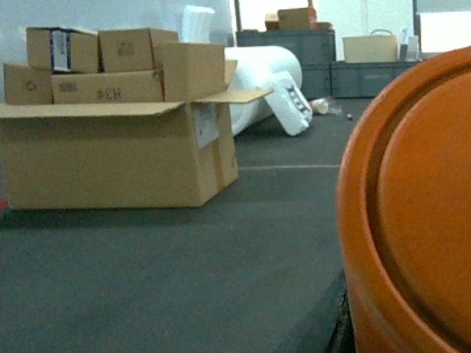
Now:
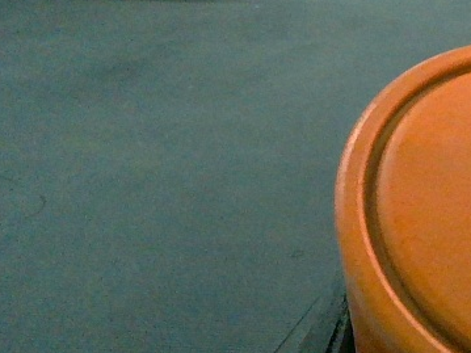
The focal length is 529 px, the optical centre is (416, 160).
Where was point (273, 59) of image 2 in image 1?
[249, 290]
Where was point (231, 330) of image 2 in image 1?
out of view
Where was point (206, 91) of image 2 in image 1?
[183, 337]
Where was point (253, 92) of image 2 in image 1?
[231, 334]
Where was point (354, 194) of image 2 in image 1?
moved
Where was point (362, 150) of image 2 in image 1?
moved
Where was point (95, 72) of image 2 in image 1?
[69, 323]
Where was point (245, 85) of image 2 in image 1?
[223, 326]
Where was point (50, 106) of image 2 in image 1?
out of view
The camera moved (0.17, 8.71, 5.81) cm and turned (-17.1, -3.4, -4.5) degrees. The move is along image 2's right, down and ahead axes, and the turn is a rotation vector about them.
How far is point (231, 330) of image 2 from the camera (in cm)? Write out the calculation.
Match in image 1: out of view, so can't triangulate
Depth ~ 36.2 cm
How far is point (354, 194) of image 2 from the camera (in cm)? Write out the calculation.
Match in image 1: it moved, so can't triangulate
Depth ~ 6.3 cm
